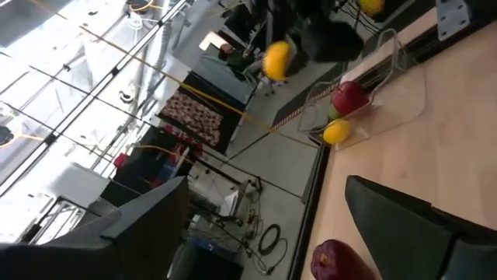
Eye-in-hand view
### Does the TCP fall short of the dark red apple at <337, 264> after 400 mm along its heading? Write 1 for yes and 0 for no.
0

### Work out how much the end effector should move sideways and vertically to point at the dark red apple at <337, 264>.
For a straight-on approach to the dark red apple at <337, 264>, shift the end effector 106 mm to the right and 212 mm down.

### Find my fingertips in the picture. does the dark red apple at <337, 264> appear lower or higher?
In the picture, the dark red apple at <337, 264> appears lower than the fingertips.

